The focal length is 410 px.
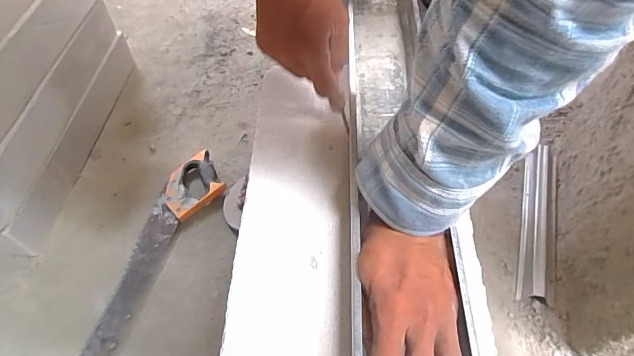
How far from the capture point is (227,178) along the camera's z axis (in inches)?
35.78

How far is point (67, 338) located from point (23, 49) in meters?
0.530

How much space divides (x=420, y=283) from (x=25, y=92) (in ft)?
2.559

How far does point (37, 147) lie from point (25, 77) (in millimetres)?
131

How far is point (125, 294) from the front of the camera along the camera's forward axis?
0.723 meters

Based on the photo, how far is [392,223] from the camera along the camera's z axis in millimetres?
297

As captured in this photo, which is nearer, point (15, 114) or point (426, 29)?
point (426, 29)

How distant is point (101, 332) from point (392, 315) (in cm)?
61.4

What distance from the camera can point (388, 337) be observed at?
0.265 meters

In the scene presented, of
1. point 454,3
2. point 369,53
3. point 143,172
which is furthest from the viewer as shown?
point 143,172

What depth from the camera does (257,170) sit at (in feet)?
1.291

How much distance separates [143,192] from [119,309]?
258 millimetres

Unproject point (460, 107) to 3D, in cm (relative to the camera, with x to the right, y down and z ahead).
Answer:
(7.1, -3.5, 21.9)

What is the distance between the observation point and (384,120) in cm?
43.6

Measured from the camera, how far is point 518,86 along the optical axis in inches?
7.91

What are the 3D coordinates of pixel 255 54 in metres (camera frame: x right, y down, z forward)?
(-0.173, -0.339, 1.140)

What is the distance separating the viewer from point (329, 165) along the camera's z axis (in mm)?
402

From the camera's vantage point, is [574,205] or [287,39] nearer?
[287,39]

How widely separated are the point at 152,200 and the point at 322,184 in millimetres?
579

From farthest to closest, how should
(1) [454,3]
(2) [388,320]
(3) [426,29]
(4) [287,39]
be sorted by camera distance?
(4) [287,39] > (2) [388,320] > (3) [426,29] > (1) [454,3]

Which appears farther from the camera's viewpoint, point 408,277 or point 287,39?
point 287,39

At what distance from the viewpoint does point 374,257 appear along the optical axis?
0.955ft

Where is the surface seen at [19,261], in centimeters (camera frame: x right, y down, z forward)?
(-58.1, 16.3, 75.1)
